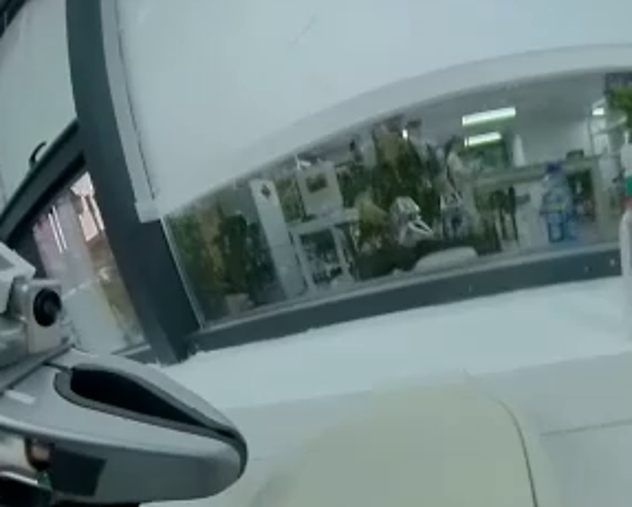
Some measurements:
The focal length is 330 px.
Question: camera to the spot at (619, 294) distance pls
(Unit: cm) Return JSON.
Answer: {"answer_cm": 37.4}

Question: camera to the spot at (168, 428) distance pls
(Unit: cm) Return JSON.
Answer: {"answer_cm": 12.6}

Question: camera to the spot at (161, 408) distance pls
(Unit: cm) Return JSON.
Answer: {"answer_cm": 15.0}

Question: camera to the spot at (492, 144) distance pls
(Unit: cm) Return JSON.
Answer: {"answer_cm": 62.0}

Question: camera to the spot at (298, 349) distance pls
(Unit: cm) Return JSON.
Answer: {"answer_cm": 59.4}

